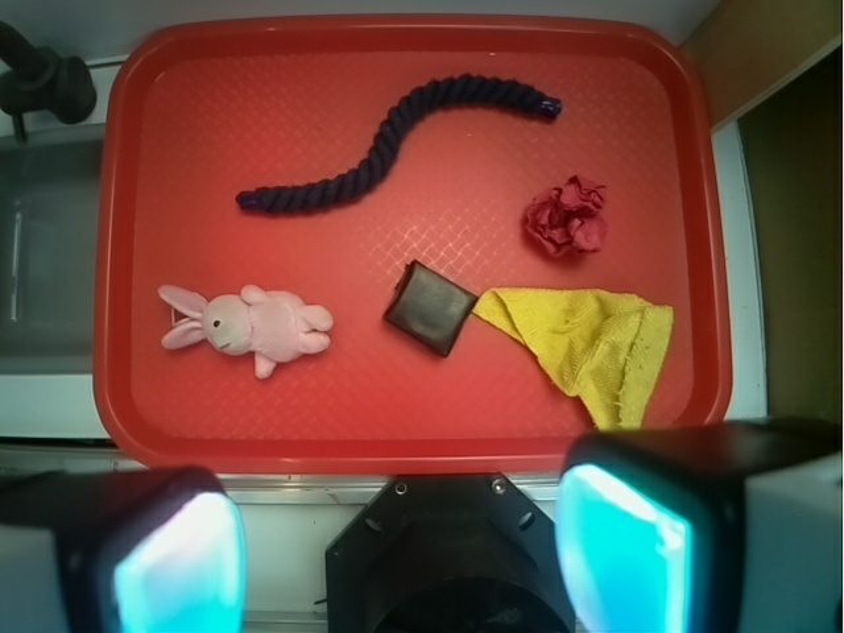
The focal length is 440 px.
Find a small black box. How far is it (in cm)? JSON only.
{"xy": [431, 306], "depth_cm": 24.8}
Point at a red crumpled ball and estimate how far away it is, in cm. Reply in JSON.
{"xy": [567, 218], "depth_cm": 25.2}
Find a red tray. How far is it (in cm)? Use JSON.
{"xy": [396, 435], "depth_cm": 26.4}
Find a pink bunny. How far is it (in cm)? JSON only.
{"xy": [244, 323], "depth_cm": 24.1}
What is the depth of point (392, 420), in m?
0.264
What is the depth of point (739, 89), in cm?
24.0
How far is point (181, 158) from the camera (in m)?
0.277
